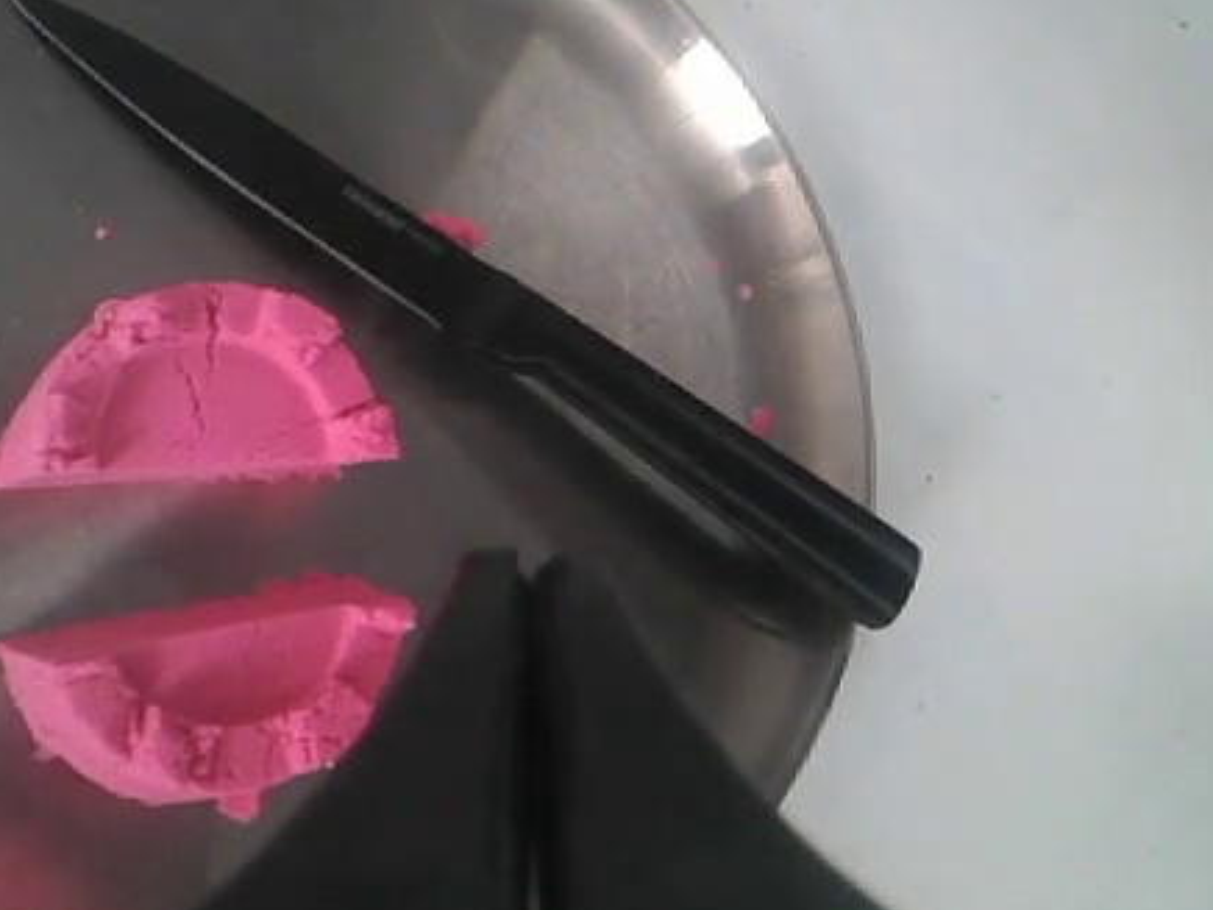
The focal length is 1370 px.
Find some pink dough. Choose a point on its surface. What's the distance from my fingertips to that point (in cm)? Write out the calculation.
Where the fingertips would meet: pixel (533, 653), depth: about 12.0 cm
Pink dough: pixel (218, 699), depth: about 23.4 cm
Forward = object depth - fingertip depth = 23.4 - 12.0 = 11.4 cm
Right of the fingertips: about -5.2 cm
Down from the fingertips: about 3.8 cm
Total distance = sqrt(forward^2 + right^2 + down^2) = sqrt(11.4^2 + (-5.2)^2 + 3.8^2) = 13.1 cm
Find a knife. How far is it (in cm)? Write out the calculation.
Pixel: (836, 552)
Edges: (9, 0), (905, 597)
Apparent size = sqrt((905 - 9)^2 + (597 - 0)^2) = 1077 px
Real size: about 22.9 cm
Depth = focal length * real size / apparent size = 1370 * 22.9 / 1077 = 29.1 cm
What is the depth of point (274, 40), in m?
0.31
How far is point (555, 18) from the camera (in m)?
0.34
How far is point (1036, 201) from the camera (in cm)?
41.0
